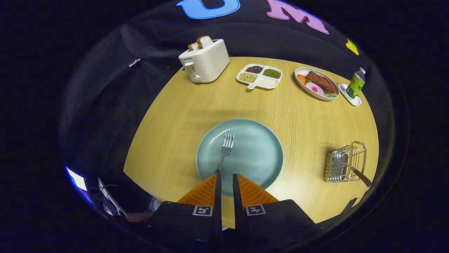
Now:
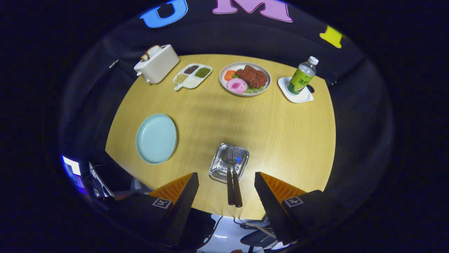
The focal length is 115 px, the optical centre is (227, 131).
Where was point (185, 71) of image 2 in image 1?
[248, 71]
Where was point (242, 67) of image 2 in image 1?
[307, 72]
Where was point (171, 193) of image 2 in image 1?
on the gripper
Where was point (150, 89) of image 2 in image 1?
[199, 90]
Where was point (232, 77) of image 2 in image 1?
[306, 81]
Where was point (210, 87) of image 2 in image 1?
[290, 89]
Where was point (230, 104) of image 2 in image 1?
[318, 107]
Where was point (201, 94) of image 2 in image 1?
[284, 96]
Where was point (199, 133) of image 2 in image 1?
[302, 141]
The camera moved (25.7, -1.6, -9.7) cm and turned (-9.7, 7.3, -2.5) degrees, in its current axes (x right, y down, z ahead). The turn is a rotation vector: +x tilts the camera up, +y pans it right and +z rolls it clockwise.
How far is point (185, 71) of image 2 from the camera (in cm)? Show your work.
Same point in image 1: (248, 71)
Lens distortion: too large to triangulate
Estimated depth ≈ 46.4 cm
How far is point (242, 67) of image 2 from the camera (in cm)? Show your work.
Same point in image 1: (307, 72)
Lens distortion: too large to triangulate
Estimated depth ≈ 43.6 cm
